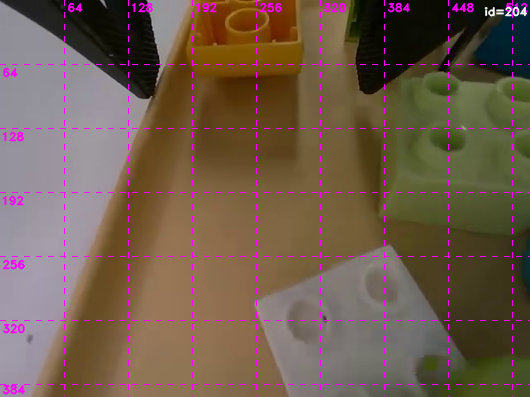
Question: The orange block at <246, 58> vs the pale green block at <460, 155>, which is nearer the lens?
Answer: the pale green block

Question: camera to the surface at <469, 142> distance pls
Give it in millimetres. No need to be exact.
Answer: 66mm

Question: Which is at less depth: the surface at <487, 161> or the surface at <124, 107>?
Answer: the surface at <487, 161>

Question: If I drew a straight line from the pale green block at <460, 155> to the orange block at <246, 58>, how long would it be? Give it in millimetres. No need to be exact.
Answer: 58mm

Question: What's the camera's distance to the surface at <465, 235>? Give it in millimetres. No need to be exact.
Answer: 78mm

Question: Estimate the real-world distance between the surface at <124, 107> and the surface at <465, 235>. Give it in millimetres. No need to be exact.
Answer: 112mm

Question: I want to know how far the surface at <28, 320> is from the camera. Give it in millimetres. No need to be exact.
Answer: 78mm

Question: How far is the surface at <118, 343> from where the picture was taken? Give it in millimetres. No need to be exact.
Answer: 70mm

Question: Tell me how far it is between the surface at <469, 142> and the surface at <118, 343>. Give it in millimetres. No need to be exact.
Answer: 86mm

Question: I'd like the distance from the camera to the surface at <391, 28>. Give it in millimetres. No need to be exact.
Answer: 71mm

